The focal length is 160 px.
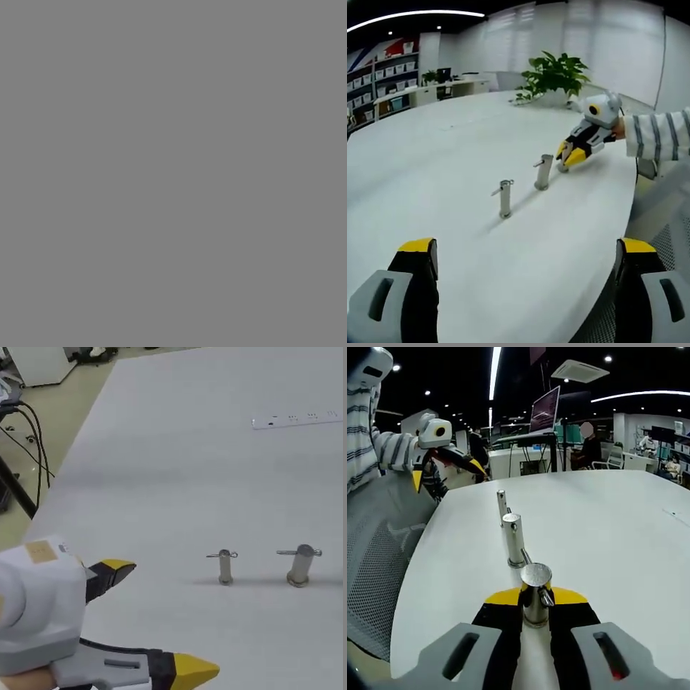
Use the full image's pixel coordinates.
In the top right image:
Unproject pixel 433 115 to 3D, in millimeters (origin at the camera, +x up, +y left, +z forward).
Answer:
(274, 412, 666)

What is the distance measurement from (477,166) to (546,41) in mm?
3083

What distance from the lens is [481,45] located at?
10.696 feet

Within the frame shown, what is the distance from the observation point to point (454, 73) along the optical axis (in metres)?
4.460

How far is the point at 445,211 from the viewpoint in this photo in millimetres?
232

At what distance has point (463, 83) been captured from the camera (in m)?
2.833

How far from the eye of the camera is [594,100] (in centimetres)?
28.8

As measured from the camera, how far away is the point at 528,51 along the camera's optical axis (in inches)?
99.75

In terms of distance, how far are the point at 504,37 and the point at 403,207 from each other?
13.253ft

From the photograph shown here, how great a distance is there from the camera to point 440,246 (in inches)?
7.13

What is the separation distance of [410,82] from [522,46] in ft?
11.828

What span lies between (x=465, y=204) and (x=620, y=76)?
8.505 ft

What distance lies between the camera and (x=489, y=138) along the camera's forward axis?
0.456 meters

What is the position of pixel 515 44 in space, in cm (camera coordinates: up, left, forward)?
(271.9, 9.0, 264.2)

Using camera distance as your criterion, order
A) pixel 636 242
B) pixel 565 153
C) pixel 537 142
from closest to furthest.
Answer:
1. pixel 636 242
2. pixel 565 153
3. pixel 537 142

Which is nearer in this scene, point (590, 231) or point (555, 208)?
point (590, 231)

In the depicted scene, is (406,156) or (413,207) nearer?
(413,207)

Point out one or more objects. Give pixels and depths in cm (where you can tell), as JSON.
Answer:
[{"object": "leafy plant", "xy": [554, 71], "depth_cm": 76.5}, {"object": "striped sleeve", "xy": [663, 130]}]
